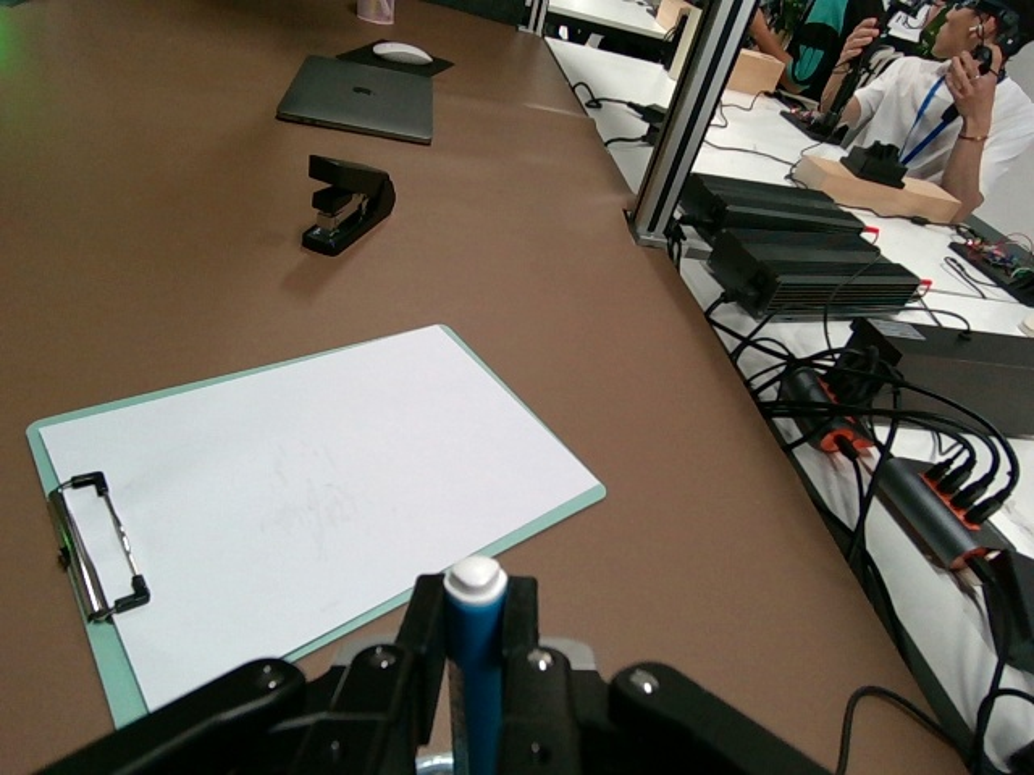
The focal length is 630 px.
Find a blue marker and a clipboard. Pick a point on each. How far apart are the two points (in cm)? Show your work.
Blue marker: at (475, 582), depth ≈ 14.3 cm
Clipboard: at (281, 491), depth ≈ 38.6 cm
Offset in the image plane ≈ 13.9 cm
Depth offset = 38.6 - 14.3 = 24.3 cm
Straight-line distance = √(offset in the image plane² + depth offset²) = √(13.9² + 24.3²) = 28.0 cm
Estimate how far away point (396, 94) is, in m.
1.006
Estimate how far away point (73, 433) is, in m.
0.383
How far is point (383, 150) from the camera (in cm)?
84.6
